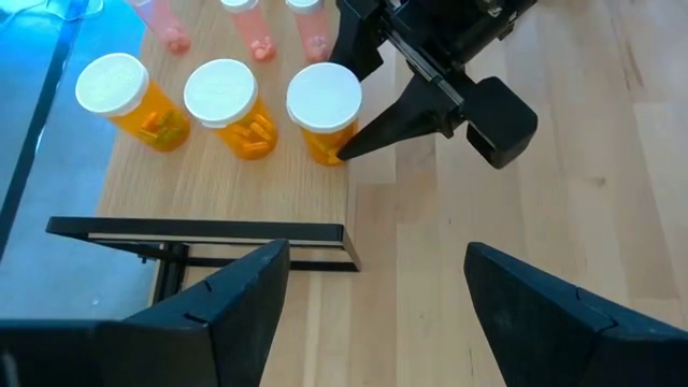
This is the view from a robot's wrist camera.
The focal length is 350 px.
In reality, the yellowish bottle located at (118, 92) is 40 mm wide.
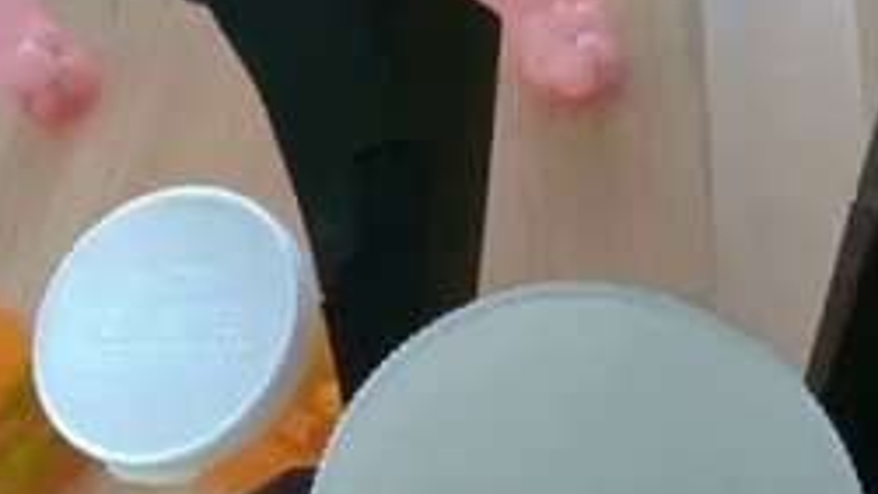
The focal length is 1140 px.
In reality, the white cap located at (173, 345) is 47 mm wide.
